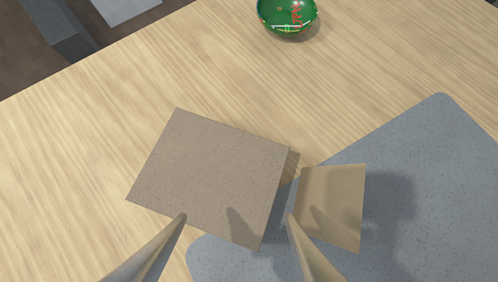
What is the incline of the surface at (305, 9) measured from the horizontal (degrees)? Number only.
44
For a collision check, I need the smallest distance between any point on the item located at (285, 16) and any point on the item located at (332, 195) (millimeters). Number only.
171
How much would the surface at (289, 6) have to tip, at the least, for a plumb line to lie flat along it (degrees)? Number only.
55
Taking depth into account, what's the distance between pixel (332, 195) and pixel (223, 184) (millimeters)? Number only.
92
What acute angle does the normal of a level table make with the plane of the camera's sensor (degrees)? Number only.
71
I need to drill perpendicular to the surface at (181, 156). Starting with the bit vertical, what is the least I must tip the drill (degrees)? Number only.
0
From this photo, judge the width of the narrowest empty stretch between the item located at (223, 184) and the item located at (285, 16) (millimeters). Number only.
151
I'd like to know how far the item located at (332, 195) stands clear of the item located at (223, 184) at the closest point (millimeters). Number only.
24
